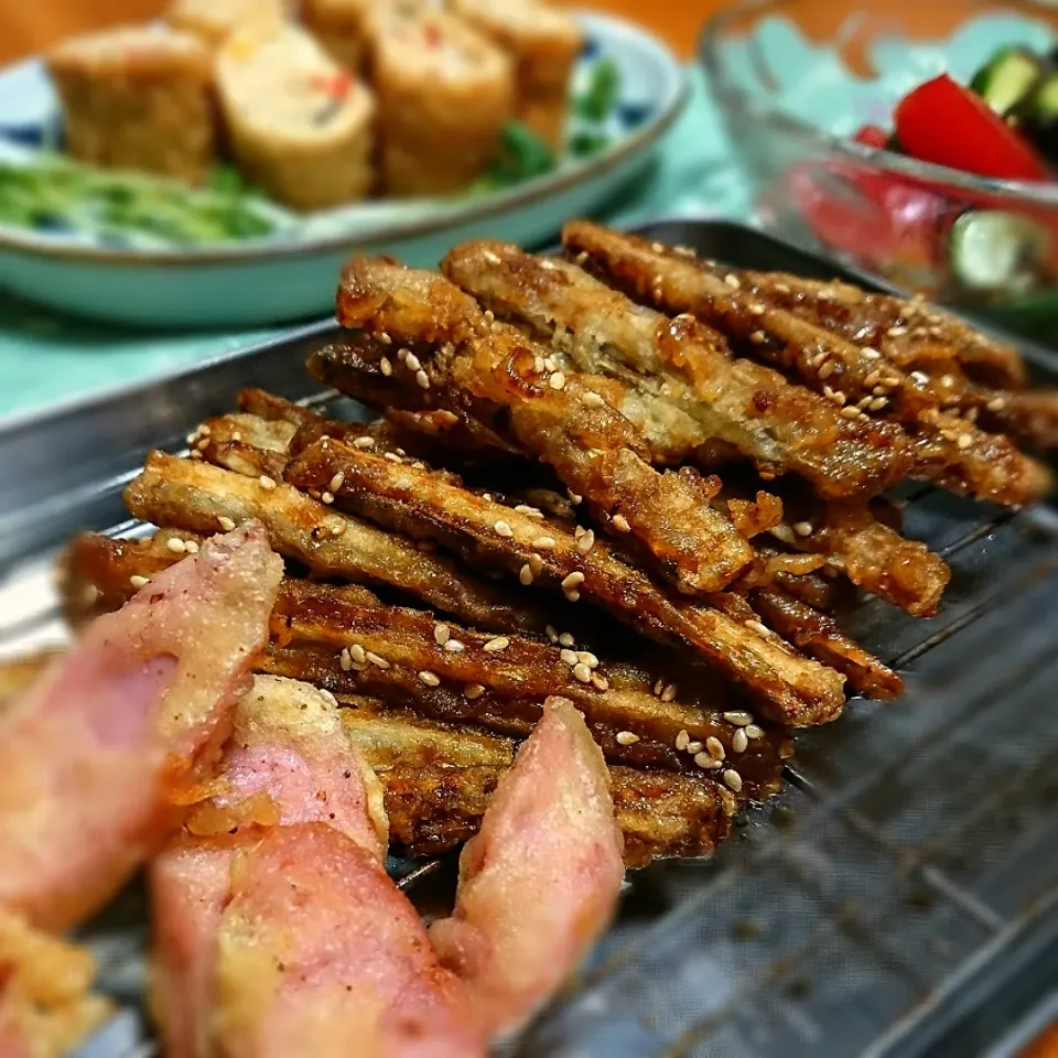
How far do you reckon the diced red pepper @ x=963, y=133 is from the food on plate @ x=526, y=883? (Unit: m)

0.186 metres.

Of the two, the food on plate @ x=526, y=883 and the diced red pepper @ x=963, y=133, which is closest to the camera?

The food on plate.

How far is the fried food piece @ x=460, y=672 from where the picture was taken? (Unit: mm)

231 millimetres.

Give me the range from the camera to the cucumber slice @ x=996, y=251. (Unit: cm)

34.2 centimetres.

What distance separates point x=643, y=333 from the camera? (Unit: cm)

24.7 centimetres.

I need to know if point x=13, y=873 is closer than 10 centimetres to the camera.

Nope.

